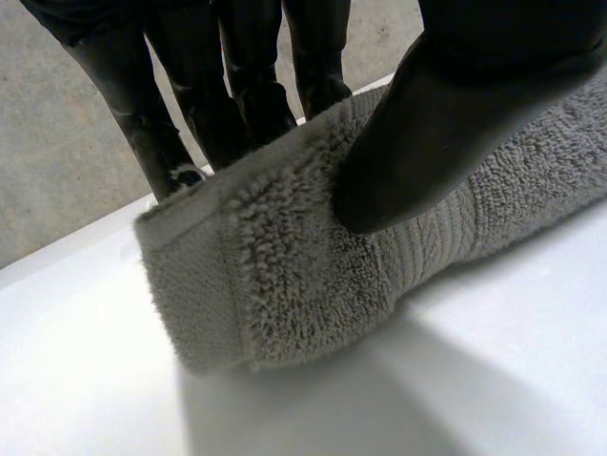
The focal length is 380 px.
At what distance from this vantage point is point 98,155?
1.839 feet

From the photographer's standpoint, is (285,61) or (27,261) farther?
(285,61)

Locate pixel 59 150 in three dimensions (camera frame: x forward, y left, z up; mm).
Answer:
(539, 354, 113)

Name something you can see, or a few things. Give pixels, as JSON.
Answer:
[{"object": "towel", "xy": [285, 276]}]

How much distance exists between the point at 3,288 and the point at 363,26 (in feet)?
2.216

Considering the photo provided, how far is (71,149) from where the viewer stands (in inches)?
21.44

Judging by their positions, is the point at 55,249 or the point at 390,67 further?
the point at 390,67

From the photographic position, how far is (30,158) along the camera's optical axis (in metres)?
0.528

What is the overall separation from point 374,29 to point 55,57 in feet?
1.686

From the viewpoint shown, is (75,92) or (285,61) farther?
(285,61)

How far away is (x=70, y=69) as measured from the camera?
0.520 m

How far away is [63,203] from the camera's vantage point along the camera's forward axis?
0.558 meters

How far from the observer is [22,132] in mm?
517

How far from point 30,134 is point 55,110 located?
0.049 metres

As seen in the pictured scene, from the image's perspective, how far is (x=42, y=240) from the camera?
1.831 feet

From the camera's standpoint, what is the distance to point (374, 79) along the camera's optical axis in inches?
27.58

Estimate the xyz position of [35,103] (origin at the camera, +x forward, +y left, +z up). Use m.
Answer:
(0.515, 0.371, 0.172)

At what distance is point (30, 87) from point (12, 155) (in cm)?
9.8
